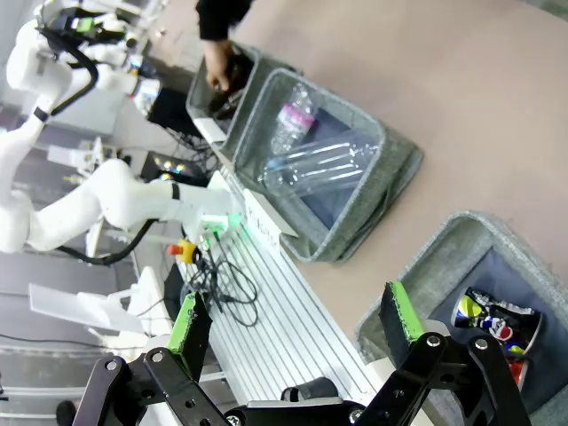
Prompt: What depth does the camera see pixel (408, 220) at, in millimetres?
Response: 398

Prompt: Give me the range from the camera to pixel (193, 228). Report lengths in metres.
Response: 0.855

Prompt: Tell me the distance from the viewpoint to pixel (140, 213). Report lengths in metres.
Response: 0.779

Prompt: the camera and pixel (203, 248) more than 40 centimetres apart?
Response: Yes.

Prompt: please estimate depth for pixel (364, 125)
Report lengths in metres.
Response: 0.448

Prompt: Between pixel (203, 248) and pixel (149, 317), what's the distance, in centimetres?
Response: 33.0

